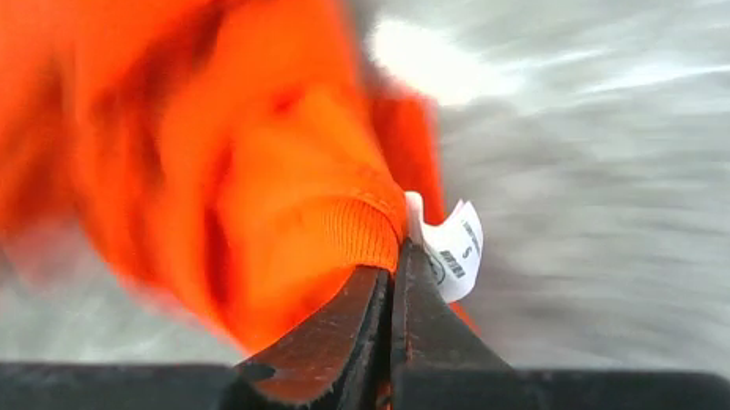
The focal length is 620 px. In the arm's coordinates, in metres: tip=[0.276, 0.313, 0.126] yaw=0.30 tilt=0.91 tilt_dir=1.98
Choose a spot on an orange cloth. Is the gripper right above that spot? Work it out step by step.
Orange cloth: at (165, 96)
Spot straight below the gripper: (447, 234)
Offset right in the image ≈ -0.108 m
Offset up in the image ≈ 0.056 m
Image right, in the arm's axes = (cos(yaw), sin(yaw)) = (cos(0.30), sin(0.30)) = (0.955, 0.296)
Image up, in the arm's axes = (-sin(yaw), cos(yaw)) = (-0.296, 0.955)
Move = offset right × image right + offset up × image up = -0.108 × (0.955, 0.296) + 0.056 × (-0.296, 0.955) = (-0.120, 0.022) m
Goal = tip + move = (0.276, 0.313) + (-0.120, 0.022) = (0.156, 0.335) m
Distance to move = √((-0.120)² + 0.022²) = 0.122 m
Lined up (within 0.02 m)? 0.122 ≥ 0.02, so no
